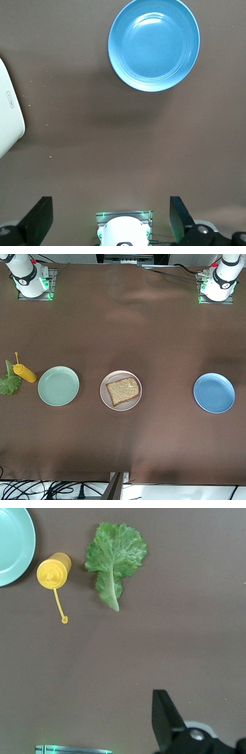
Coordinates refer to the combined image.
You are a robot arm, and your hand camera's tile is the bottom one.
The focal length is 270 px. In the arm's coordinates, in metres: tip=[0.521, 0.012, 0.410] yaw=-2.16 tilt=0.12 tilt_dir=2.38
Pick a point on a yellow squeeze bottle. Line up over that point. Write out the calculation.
Yellow squeeze bottle: pixel (54, 571)
Where the gripper would land: (90, 580)
Error right in the image ~ -0.050 m
Error up in the image ~ 0.041 m
Image right, in the arm's axes = (cos(yaw), sin(yaw)) = (cos(-2.16), sin(-2.16)) = (-0.556, -0.831)
Image up, in the arm's axes = (-sin(yaw), cos(yaw)) = (0.831, -0.556)
Move = error right * image right + error up * image up = -0.050 * (-0.556, -0.831) + 0.041 * (0.831, -0.556) = (0.062, 0.019) m
Goal = tip + move = (0.521, 0.012) + (0.062, 0.019) = (0.583, 0.031) m
Length of the move = sqrt(0.062**2 + 0.019**2) = 0.065 m
Lined up before the move (within 0.02 m)? 0.065 >= 0.02, so no
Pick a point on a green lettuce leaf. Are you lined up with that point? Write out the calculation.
Green lettuce leaf: pixel (114, 559)
Where the gripper would land: (90, 580)
Error right in the image ~ 0.049 m
Error up in the image ~ 0.046 m
Image right, in the arm's axes = (cos(yaw), sin(yaw)) = (cos(-2.16), sin(-2.16)) = (-0.556, -0.831)
Image up, in the arm's axes = (-sin(yaw), cos(yaw)) = (0.831, -0.556)
Move = error right * image right + error up * image up = 0.049 * (-0.556, -0.831) + 0.046 * (0.831, -0.556) = (0.011, -0.066) m
Goal = tip + move = (0.521, 0.012) + (0.011, -0.066) = (0.532, -0.054) m
Length of the move = sqrt(0.011**2 + (-0.066)**2) = 0.067 m
Lined up (within 0.02 m)? 0.067 >= 0.02, so no
